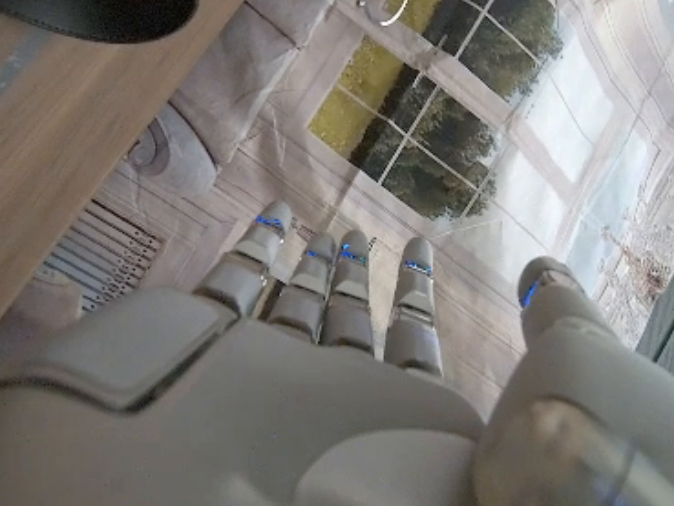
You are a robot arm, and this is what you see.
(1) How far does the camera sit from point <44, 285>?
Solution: 54.3 centimetres
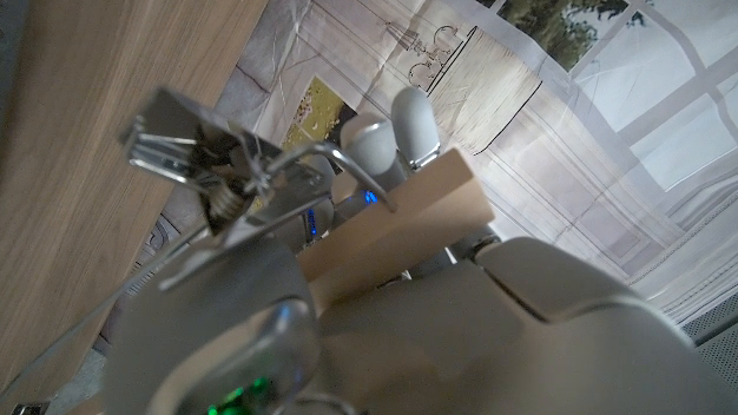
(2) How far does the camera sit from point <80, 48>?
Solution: 25.8 centimetres
